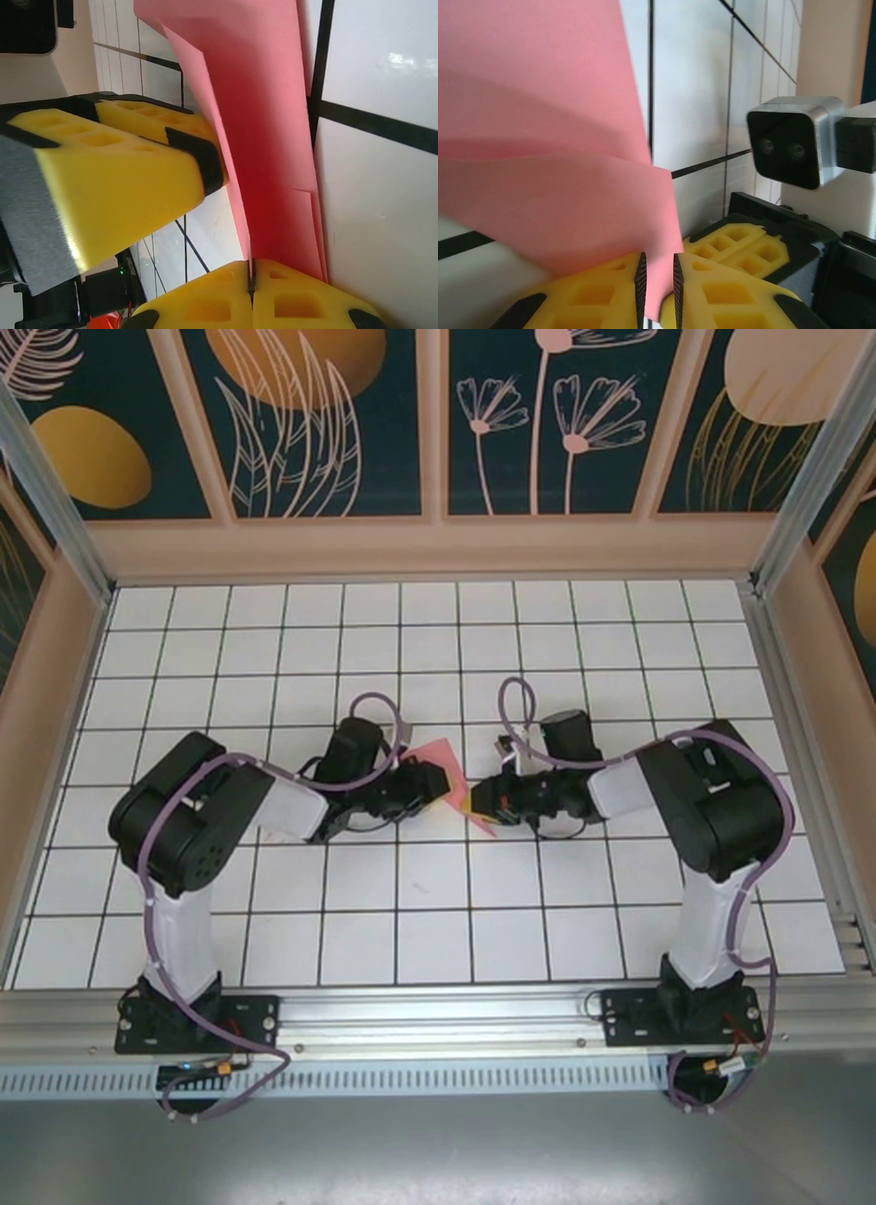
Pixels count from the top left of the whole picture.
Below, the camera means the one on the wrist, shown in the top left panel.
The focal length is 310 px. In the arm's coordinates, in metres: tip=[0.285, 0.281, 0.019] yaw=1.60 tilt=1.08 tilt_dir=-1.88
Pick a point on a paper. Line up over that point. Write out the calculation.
Paper: at (262, 130)
Where the gripper would land: (281, 268)
Offset right in the image ≈ -0.001 m
Offset up in the image ≈ 0.044 m
Image right, in the arm's axes = (cos(yaw), sin(yaw)) = (cos(1.60), sin(1.60)) = (-0.029, 1.000)
Image up, in the arm's axes = (-sin(yaw), cos(yaw)) = (-1.000, -0.029)
Move = offset right × image right + offset up × image up = -0.001 × (-0.029, 1.000) + 0.044 × (-1.000, -0.029) = (-0.044, -0.002) m
Goal = tip + move = (0.285, 0.281) + (-0.044, -0.002) = (0.241, 0.279) m
Length of the move = √((-0.044)² + (-0.002)²) = 0.044 m
Lined up already (within 0.02 m)? 0.044 ≥ 0.02, so no
